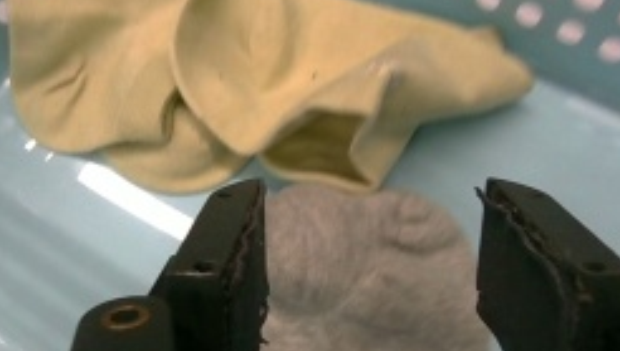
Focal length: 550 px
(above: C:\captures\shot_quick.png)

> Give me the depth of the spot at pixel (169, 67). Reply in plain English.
Roughly 18.6 cm.
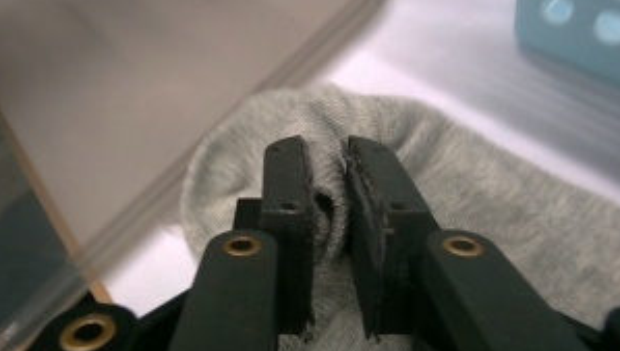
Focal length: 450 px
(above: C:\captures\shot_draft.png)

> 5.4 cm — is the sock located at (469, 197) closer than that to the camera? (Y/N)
N.
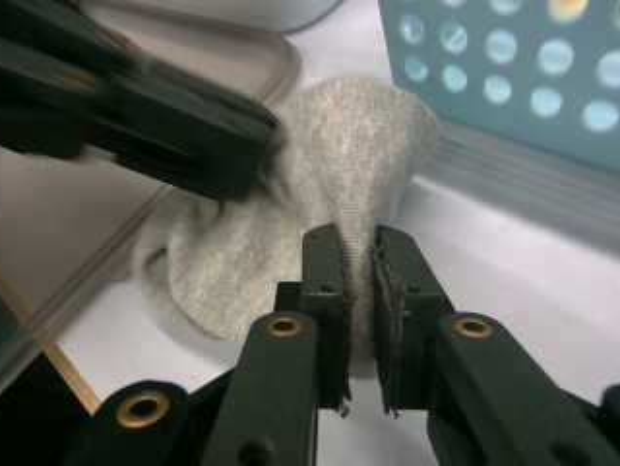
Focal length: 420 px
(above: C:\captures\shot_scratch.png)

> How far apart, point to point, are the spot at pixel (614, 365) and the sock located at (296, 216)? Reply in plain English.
I get 8.5 cm.
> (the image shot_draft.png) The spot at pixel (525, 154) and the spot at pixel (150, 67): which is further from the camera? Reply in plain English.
That's the spot at pixel (150, 67).
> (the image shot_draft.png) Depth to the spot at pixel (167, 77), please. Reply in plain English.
Approximately 18.5 cm.
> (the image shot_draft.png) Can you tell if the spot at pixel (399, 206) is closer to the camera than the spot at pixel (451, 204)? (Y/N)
Y.
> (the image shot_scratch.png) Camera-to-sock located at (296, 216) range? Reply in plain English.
It's roughly 10.4 cm from the lens.
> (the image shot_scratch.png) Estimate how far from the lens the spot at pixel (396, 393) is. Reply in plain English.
Somewhere near 7.2 cm.
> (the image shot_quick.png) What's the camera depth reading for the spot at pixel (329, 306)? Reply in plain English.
Somewhere near 15.9 cm.
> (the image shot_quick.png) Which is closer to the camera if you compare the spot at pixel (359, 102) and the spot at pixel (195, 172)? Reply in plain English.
Going with the spot at pixel (359, 102).
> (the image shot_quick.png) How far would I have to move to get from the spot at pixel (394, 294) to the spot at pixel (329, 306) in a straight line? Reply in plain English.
Best guess: 1.9 cm.
